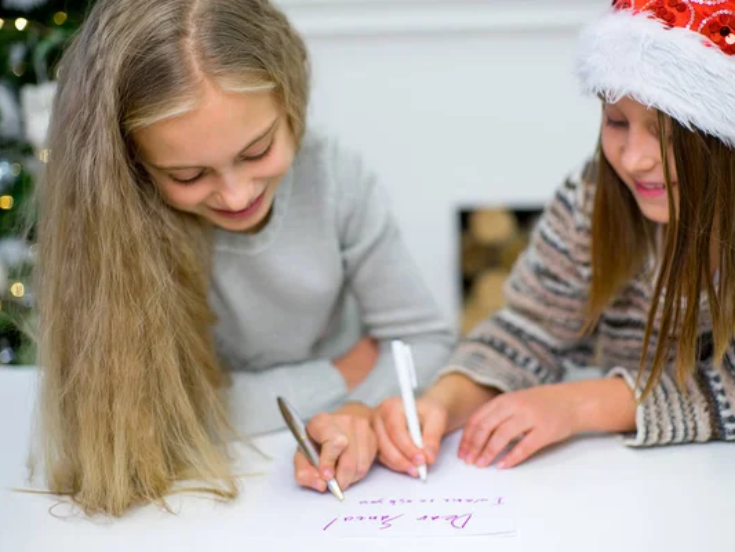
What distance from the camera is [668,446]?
854mm

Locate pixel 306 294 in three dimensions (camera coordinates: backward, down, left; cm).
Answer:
(-107, 2, 7)

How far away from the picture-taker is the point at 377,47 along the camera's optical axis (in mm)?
1656

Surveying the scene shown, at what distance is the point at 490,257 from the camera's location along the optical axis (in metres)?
1.77

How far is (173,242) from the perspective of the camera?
916 millimetres

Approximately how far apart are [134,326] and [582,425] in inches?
17.4

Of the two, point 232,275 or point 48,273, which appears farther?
point 232,275

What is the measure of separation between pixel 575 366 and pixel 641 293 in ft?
0.47

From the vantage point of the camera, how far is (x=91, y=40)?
842mm

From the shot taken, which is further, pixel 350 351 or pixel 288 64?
pixel 350 351

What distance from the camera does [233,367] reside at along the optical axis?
44.3 inches

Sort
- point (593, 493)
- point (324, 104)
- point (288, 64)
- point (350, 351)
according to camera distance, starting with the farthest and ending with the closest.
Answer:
point (324, 104) → point (350, 351) → point (288, 64) → point (593, 493)

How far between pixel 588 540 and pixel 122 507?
1.31 feet

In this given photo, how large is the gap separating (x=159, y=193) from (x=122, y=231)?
2.8 inches

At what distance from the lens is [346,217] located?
3.51ft

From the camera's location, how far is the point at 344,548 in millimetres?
720

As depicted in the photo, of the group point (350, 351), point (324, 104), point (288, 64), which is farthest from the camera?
point (324, 104)

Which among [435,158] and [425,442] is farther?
[435,158]

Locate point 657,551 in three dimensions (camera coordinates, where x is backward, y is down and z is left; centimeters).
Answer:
(-69, 21, -22)

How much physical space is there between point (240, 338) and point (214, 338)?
0.14ft

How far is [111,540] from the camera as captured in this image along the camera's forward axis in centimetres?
75

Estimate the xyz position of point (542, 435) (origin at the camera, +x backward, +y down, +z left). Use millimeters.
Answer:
(-844, 151, -166)

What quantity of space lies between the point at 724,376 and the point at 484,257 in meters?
0.91
